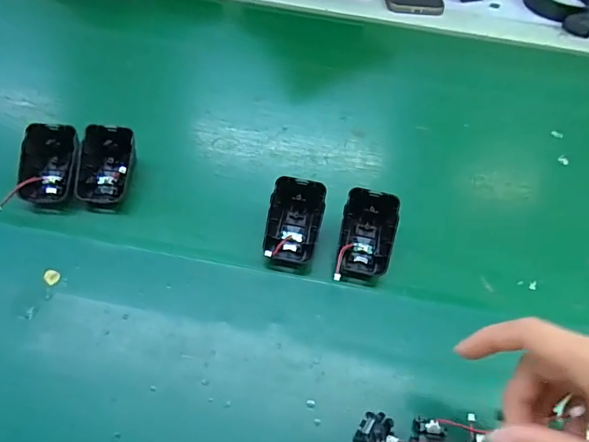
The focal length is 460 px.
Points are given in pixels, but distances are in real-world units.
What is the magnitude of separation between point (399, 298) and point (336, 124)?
204 mm

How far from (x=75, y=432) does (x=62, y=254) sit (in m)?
0.14

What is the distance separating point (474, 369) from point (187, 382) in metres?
0.20

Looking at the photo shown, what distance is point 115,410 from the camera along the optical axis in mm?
311

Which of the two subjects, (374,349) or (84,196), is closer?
(374,349)

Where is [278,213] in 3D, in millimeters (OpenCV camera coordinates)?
(-13, -6, 389)

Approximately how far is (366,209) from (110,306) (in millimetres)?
217

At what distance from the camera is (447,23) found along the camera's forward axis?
24.86 inches

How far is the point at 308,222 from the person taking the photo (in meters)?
0.40

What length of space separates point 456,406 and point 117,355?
24.2 centimetres

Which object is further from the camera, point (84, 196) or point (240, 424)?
point (84, 196)

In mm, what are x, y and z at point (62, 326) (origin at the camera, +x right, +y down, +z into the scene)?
(-171, 78, 342)

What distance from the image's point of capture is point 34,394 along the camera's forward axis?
1.056ft

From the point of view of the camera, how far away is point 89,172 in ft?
1.33

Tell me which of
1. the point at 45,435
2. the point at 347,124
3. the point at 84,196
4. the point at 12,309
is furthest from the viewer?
the point at 347,124

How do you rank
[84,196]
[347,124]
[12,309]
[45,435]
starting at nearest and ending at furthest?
1. [45,435]
2. [12,309]
3. [84,196]
4. [347,124]

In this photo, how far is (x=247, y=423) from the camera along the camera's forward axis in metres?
0.31

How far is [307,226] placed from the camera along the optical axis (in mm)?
394

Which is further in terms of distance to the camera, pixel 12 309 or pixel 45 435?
pixel 12 309

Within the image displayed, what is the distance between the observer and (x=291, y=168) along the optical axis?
45.2 centimetres

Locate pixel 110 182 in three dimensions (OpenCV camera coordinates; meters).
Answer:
(-0.163, -0.034, 0.412)

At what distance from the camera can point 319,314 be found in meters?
0.35

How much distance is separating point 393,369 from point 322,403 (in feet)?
0.19
